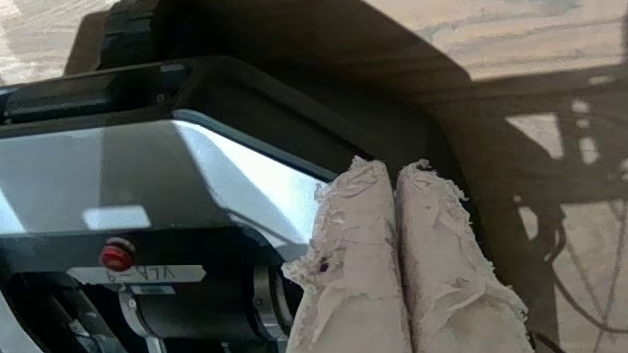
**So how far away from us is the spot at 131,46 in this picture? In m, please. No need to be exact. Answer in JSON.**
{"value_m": 0.55}

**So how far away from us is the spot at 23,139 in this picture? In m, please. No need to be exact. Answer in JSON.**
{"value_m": 0.46}

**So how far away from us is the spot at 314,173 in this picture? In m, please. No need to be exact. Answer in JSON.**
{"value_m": 0.43}

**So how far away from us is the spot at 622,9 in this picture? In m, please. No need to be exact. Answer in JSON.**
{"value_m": 0.54}

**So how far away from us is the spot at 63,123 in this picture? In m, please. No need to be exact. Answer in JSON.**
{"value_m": 0.45}

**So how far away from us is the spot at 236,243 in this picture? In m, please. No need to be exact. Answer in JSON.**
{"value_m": 0.49}

